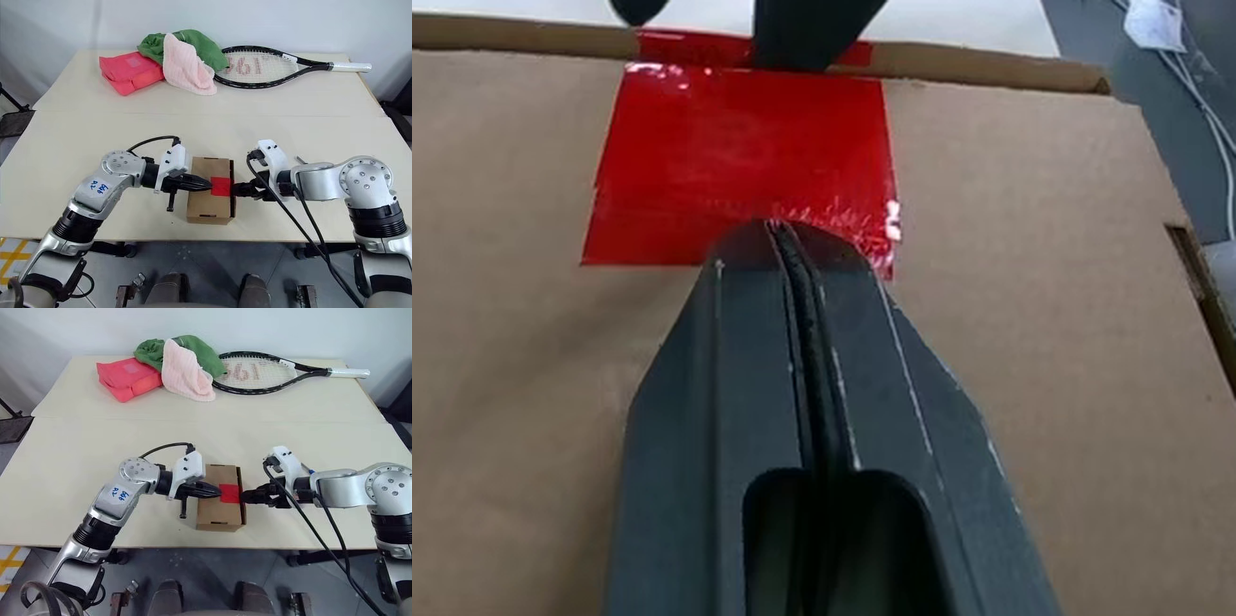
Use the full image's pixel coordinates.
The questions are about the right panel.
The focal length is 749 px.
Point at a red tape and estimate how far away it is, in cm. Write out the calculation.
Location: (740, 147)
Edge pixels: (605, 145), (891, 161)
Size in pixels = √((891 - 605)² + (161 - 145)²) = 286 px
Actual size ≈ 4.4 cm
Distance = focal length · actual size / size in pixels = 749 · 4.4 / 286 = 11.5 cm
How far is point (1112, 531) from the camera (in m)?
0.087
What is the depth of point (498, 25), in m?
0.129
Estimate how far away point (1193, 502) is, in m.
0.089
